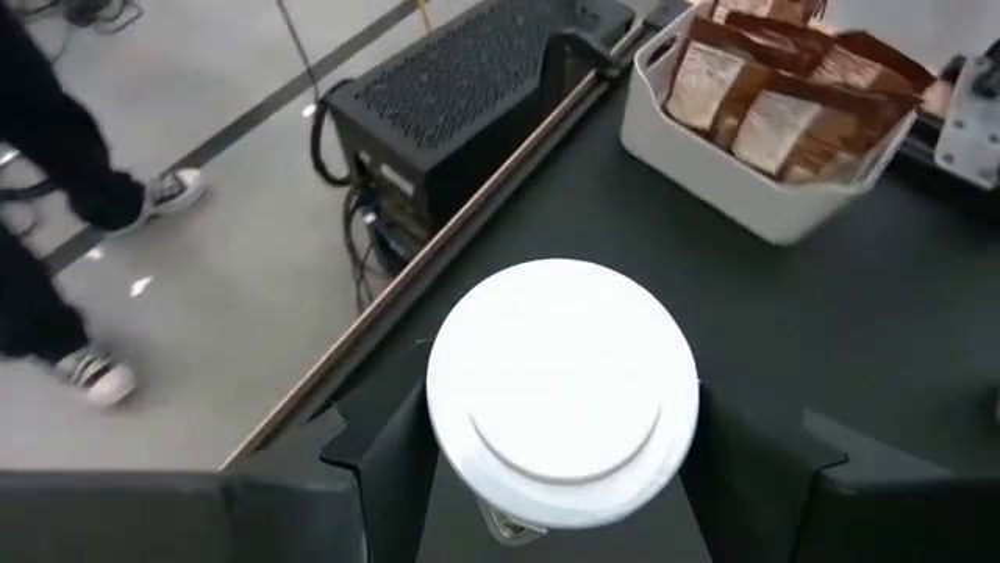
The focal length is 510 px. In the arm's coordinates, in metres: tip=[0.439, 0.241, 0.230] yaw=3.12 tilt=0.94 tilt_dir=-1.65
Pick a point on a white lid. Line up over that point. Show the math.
White lid: at (564, 377)
Where the gripper would land: (550, 375)
Offset right in the image ~ -0.002 m
Offset up in the image ~ -0.010 m
Image right, in the arm's axes = (cos(yaw), sin(yaw)) = (cos(3.12), sin(3.12)) = (-1.000, 0.022)
Image up, in the arm's axes = (-sin(yaw), cos(yaw)) = (-0.022, -1.000)
Move = offset right * image right + offset up * image up = -0.002 * (-1.000, 0.022) + (-0.010) * (-0.022, -1.000) = (0.002, 0.010) m
Target = tip + move = (0.439, 0.241) + (0.002, 0.010) = (0.441, 0.251) m
Length of the move = sqrt(0.002**2 + 0.010**2) = 0.010 m
Lined up before the move (within 0.02 m)? 0.010 < 0.02, so yes
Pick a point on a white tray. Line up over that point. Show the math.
White tray: at (778, 210)
Where the gripper would land: (550, 375)
Offset right in the image ~ 0.210 m
Offset up in the image ~ 0.216 m
Image right, in the arm's axes = (cos(yaw), sin(yaw)) = (cos(3.12), sin(3.12)) = (-1.000, 0.022)
Image up, in the arm's axes = (-sin(yaw), cos(yaw)) = (-0.022, -1.000)
Move = offset right * image right + offset up * image up = 0.210 * (-1.000, 0.022) + 0.216 * (-0.022, -1.000) = (-0.215, -0.211) m
Target = tip + move = (0.439, 0.241) + (-0.215, -0.211) = (0.224, 0.030) m
Length of the move = sqrt((-0.215)**2 + (-0.211)**2) = 0.301 m
Lined up before the move (within 0.02 m)? 0.301 >= 0.02, so no
